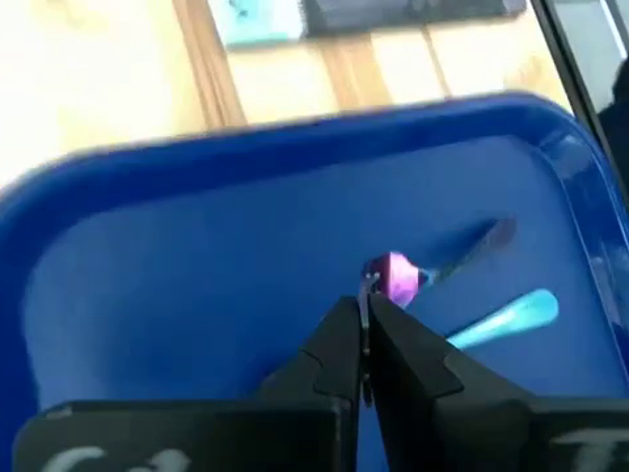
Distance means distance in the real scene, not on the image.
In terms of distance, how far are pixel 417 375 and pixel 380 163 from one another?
18.9 cm

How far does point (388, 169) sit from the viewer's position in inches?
9.55

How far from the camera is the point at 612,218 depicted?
0.271 meters

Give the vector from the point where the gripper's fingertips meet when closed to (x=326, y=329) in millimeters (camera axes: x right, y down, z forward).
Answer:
(-10, -2, -26)

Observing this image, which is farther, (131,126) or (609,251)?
(609,251)

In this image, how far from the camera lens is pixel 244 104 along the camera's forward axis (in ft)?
0.741

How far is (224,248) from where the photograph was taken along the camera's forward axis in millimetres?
208

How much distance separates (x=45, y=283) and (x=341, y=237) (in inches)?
5.46

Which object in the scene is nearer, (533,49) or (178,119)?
(178,119)

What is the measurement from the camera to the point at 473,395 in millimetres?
57

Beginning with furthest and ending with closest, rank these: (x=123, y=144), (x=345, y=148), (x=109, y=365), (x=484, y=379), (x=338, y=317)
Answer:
(x=345, y=148) → (x=123, y=144) → (x=109, y=365) → (x=338, y=317) → (x=484, y=379)

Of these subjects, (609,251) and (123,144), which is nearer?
(123,144)

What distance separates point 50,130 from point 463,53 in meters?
0.244

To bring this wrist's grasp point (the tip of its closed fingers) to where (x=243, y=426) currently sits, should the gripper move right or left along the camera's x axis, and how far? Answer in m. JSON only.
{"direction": "left", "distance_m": 0.018}

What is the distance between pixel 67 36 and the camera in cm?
20.6

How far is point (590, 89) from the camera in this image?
398 millimetres

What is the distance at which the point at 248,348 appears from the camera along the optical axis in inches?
7.99

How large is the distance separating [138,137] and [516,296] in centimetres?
22.8

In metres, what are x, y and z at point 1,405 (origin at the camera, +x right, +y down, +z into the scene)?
(-0.123, 0.067, 0.166)

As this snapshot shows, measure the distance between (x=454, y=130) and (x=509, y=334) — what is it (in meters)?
0.125

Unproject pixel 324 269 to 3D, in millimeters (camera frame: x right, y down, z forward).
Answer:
(5, 17, 220)

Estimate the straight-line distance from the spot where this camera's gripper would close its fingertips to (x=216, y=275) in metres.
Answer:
0.112

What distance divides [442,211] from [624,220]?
0.418ft

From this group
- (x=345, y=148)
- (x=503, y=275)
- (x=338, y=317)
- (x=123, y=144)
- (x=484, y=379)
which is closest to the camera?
(x=484, y=379)

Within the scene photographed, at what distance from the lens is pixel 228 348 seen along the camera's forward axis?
20.0cm

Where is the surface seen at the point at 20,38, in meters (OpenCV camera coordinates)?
(-0.138, -0.092, 0.200)

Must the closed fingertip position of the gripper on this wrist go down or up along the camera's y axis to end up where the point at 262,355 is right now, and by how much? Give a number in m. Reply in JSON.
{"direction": "down", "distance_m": 0.038}
